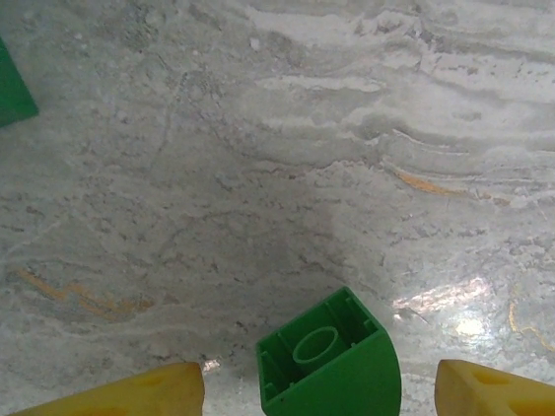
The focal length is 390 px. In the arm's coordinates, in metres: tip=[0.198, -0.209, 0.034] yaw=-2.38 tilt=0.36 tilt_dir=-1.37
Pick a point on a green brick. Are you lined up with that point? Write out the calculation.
Green brick: at (332, 394)
Spot straight below the gripper: (317, 382)
Offset right in the picture ≈ 0.001 m
Offset up in the picture ≈ 0.004 m
Picture right, in the arm's axes = (cos(yaw), sin(yaw)) = (cos(-2.38), sin(-2.38)) = (-0.724, -0.690)
Picture up, in the arm's axes = (-sin(yaw), cos(yaw)) = (0.690, -0.724)
Move = offset right * picture right + offset up * picture up = 0.001 * (-0.724, -0.690) + 0.004 * (0.690, -0.724) = (0.002, -0.004) m
Goal = tip + move = (0.198, -0.209) + (0.002, -0.004) = (0.200, -0.213) m
Length of the move = sqrt(0.002^2 + (-0.004)^2) = 0.004 m
Lined up (within 0.02 m)? 0.004 < 0.02, so yes
